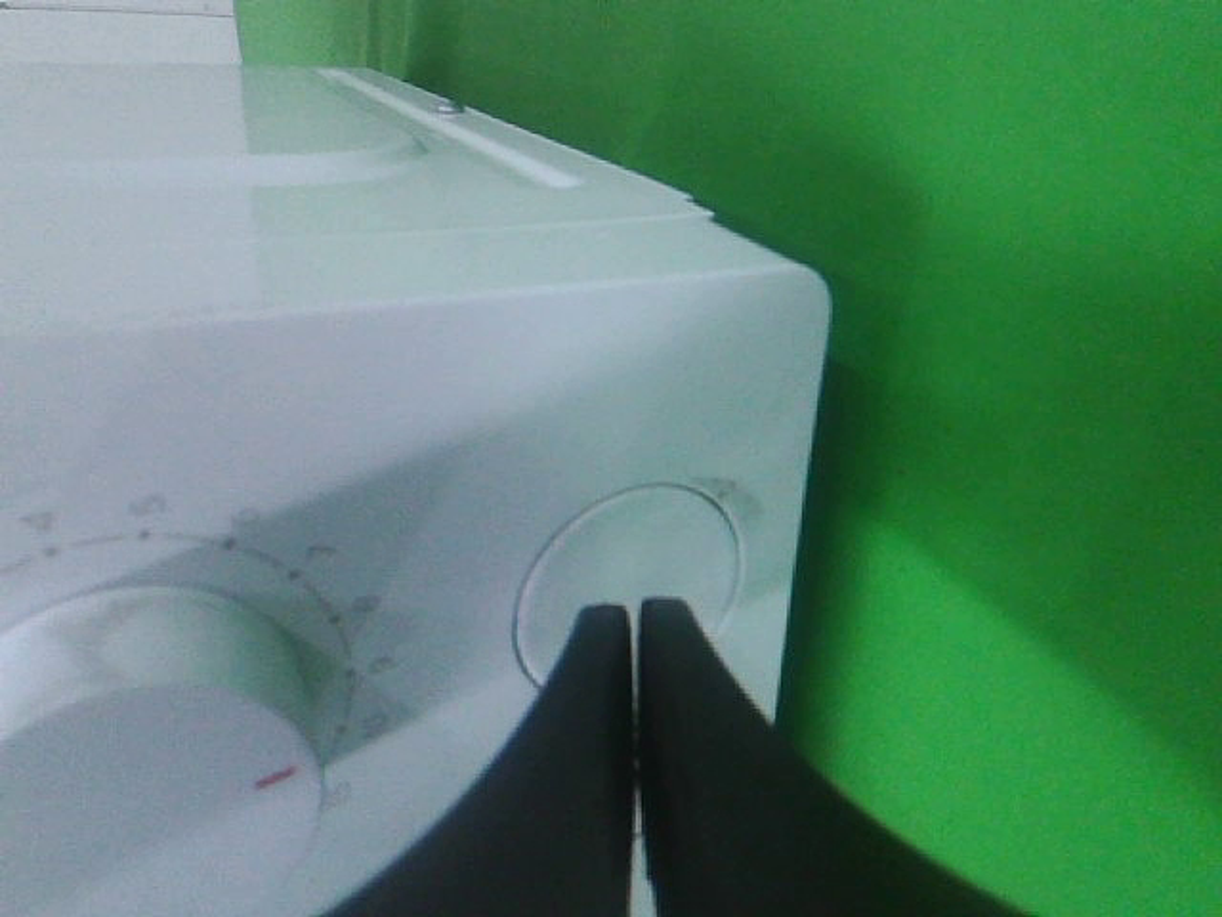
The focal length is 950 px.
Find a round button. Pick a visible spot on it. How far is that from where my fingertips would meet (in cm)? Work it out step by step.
Where the fingertips would meet: at (614, 672), depth ~ 12.0 cm
Round button: at (661, 545), depth ~ 13.0 cm
Forward = object depth - fingertip depth = 13.0 - 12.0 = 1.0 cm
Right of the fingertips ~ 0.6 cm
Down from the fingertips ~ -1.5 cm
Straight-line distance = sqrt(forward**2 + right**2 + down**2) = sqrt(1.0**2 + 0.6**2 + (-1.5)**2) = 1.9 cm
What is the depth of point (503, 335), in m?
0.109
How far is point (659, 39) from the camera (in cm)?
18.7
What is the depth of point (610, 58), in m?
0.205
